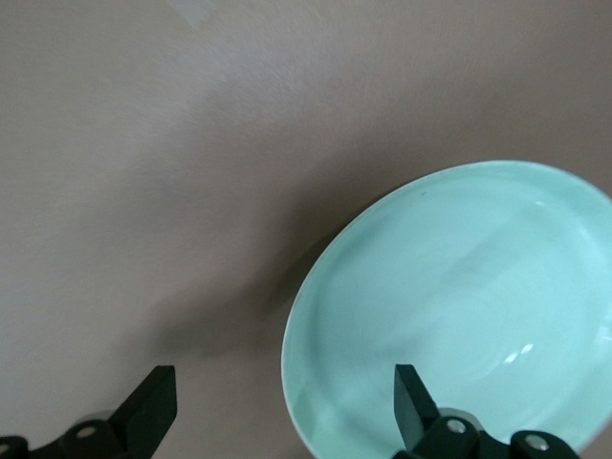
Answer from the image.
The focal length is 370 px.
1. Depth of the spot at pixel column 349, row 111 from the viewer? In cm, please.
15.6 cm
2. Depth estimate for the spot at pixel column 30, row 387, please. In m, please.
0.172 m
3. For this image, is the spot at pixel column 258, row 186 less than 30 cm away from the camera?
yes
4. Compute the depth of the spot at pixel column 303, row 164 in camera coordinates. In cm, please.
16.0 cm
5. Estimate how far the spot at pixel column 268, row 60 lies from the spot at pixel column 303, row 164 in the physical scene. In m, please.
0.044 m
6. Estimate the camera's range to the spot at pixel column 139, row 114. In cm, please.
14.8 cm
